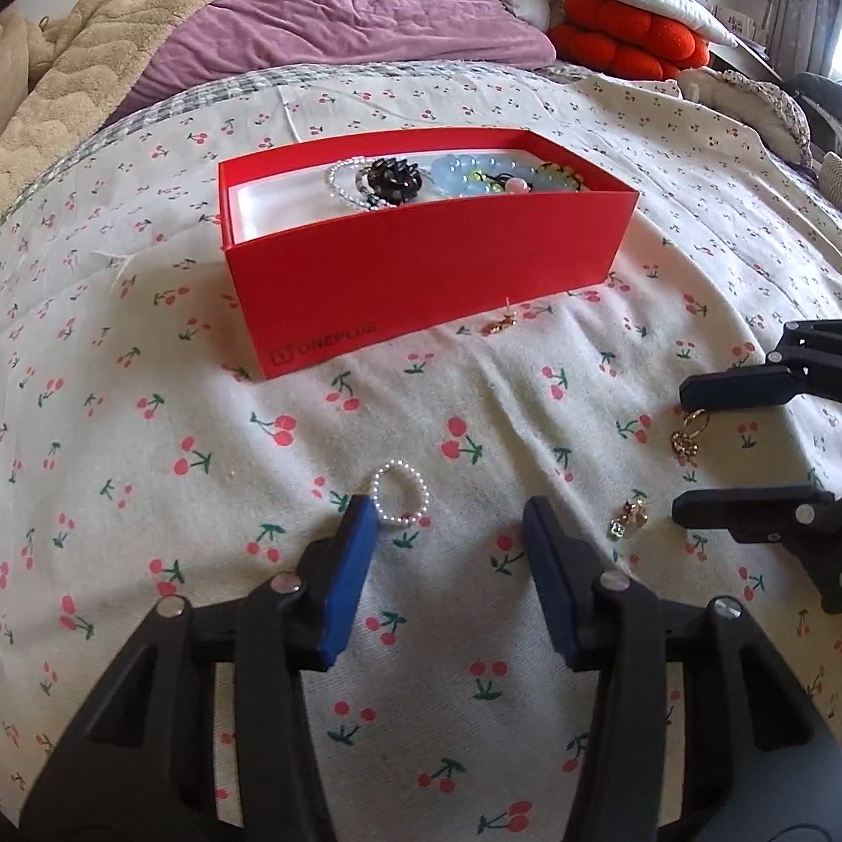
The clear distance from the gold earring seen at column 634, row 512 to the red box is 0.094 m.
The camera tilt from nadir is 31 deg.
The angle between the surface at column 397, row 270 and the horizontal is 85 deg.
